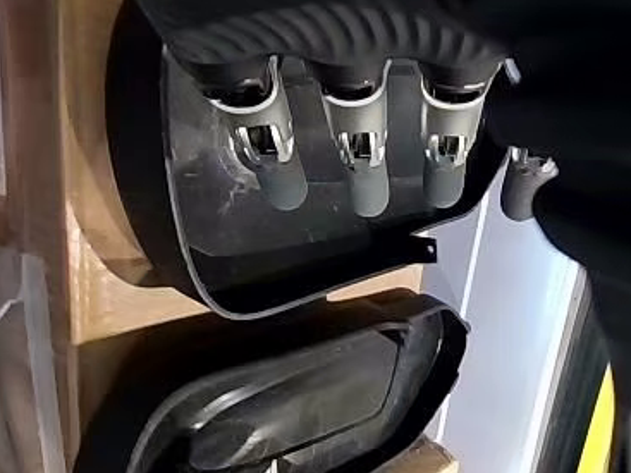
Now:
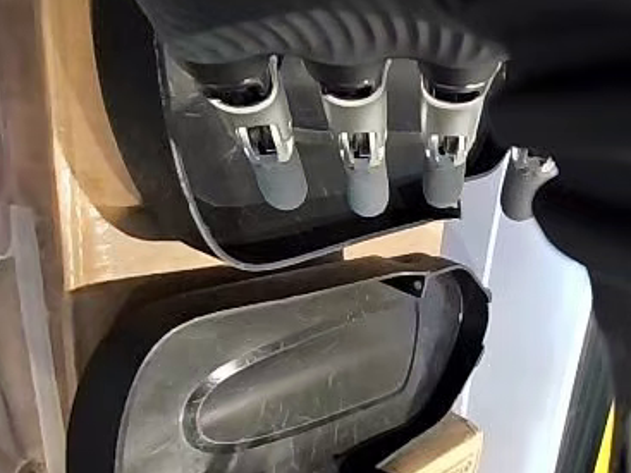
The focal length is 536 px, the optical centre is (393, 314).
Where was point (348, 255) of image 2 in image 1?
[331, 299]
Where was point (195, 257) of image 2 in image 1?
[190, 301]
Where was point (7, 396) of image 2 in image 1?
[11, 425]
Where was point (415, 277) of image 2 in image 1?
[395, 313]
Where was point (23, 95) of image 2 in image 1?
[38, 159]
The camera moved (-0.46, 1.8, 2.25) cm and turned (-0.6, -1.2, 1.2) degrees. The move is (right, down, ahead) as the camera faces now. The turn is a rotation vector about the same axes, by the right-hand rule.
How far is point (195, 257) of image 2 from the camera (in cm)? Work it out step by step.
Match in image 1: (190, 301)
Lens distortion: small
With the camera's turn undone = (190, 301) rotated by (0.6, 1.2, -1.2) degrees = (202, 300)
Shift in y = 300 − 257 = 43 px
Pixels from centre = 300 − 314 = -14 px
Depth = (focal length × move down − pixels from centre × move ahead) ÷ shift = (536 × 1.8 − (-14) × 2.25) ÷ 43 = (964.8 − (-31.5)) ÷ 43 = 996.3 ÷ 43 = 23.2 cm
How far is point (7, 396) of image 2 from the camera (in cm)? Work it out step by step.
Match in image 1: (11, 425)
Lens distortion: small
With the camera's turn undone = (11, 425) rotated by (0.6, 1.2, -1.2) degrees = (31, 425)
Shift in y = 425 − 396 = 29 px
Pixels from centre = 425 − 314 = 111 px
Depth = (focal length × move down − pixels from centre × move ahead) ÷ shift = (536 × 1.8 − 111 × 2.25) ÷ 29 = (964.8 − 249.75) ÷ 29 = 715.05 ÷ 29 = 24.7 cm
